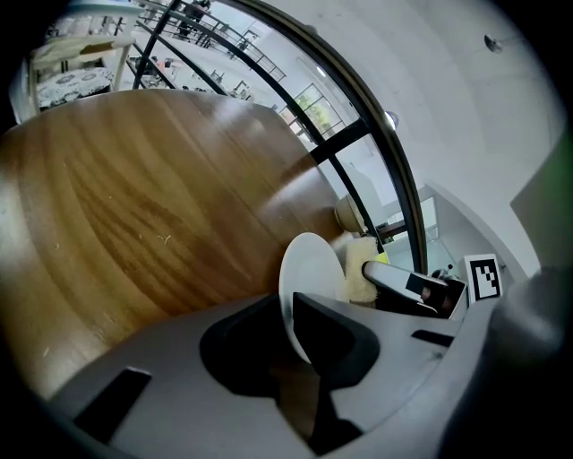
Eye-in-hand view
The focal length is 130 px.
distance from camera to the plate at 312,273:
147 millimeters
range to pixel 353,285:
163 millimeters
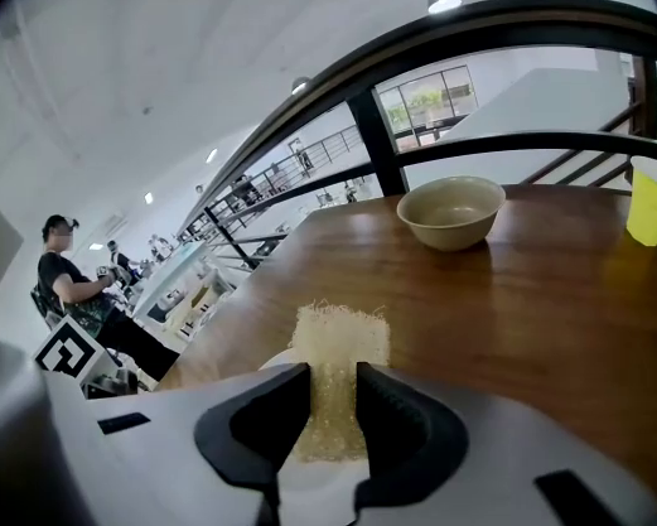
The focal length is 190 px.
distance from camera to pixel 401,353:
137 millimeters
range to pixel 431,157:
323 millimeters
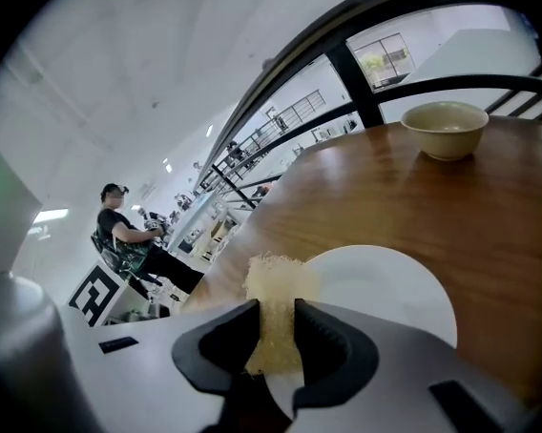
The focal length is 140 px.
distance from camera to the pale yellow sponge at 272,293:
100 millimeters
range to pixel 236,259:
259 millimeters
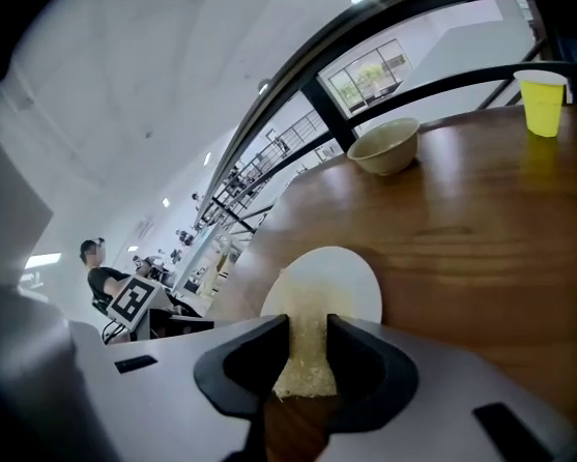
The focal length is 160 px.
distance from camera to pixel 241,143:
643 millimeters
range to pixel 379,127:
215 millimeters
